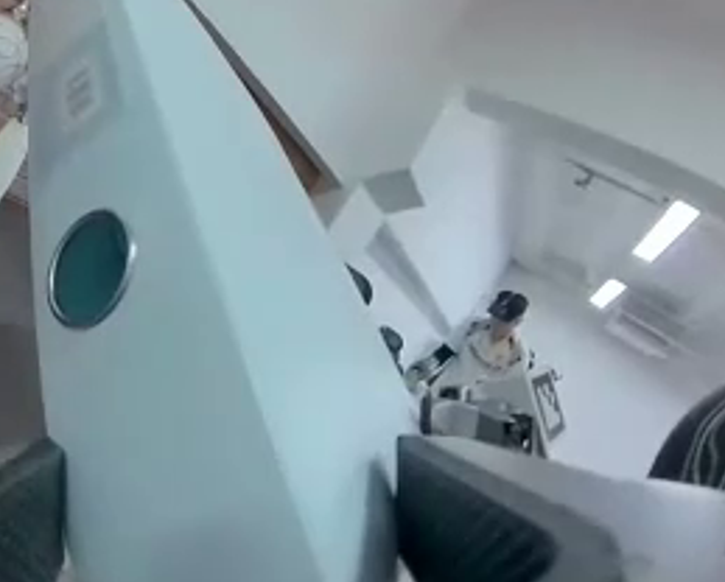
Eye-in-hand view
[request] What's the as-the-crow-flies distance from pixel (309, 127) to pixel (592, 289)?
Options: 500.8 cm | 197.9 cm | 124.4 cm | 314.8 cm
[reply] 500.8 cm
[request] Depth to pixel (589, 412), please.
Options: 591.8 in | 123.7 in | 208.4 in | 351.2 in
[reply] 208.4 in
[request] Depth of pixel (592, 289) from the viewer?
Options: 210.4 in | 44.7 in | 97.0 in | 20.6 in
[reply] 210.4 in
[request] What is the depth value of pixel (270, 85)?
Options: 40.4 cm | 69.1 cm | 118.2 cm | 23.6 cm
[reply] 118.2 cm
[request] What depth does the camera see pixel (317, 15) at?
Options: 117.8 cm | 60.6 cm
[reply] 117.8 cm
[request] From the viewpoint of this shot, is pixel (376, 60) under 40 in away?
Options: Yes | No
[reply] No
